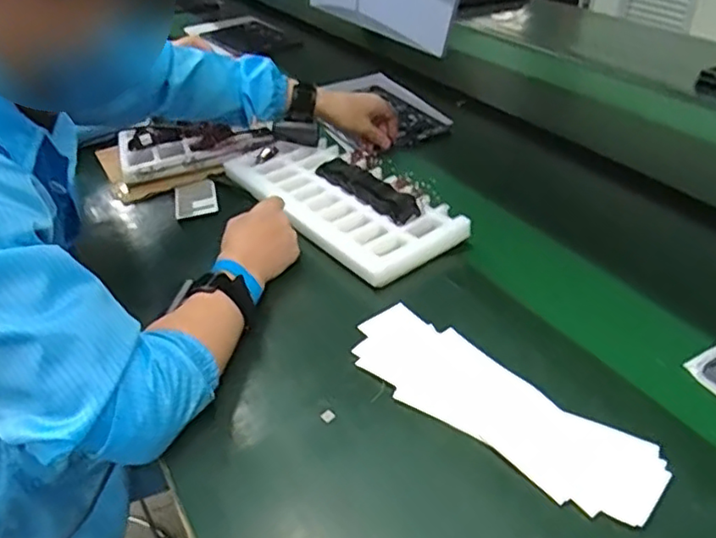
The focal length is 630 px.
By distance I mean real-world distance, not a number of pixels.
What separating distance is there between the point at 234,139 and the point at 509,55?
75.1cm

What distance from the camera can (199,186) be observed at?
0.931m

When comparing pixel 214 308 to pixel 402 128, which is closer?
pixel 214 308

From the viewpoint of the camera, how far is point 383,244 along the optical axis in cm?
74.2

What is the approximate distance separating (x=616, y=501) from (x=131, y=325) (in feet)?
1.340

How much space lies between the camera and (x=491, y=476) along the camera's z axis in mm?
510

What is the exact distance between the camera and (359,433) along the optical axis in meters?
0.558

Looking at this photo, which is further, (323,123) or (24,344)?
(323,123)

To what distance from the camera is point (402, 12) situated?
118.9 cm

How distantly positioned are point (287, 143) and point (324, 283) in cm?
32.0

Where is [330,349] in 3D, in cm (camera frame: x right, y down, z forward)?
(-2.8, 8.2, 64.1)

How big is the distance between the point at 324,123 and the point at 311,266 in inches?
11.97

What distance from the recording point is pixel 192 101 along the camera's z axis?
903 mm

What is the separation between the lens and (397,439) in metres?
0.545

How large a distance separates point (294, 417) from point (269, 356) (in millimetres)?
92

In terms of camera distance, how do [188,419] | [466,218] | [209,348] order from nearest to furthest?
[188,419] < [209,348] < [466,218]

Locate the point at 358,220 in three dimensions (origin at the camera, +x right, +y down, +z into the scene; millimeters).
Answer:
(1, -61, 789)

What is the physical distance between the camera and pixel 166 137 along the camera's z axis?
1023mm

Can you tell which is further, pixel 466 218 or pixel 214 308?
pixel 466 218

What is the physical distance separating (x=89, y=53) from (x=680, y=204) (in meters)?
0.726

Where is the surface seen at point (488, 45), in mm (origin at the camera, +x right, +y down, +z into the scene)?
(292, -500, 1411)

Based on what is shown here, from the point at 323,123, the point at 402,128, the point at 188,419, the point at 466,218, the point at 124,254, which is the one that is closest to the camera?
the point at 188,419

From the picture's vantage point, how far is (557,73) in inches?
54.65
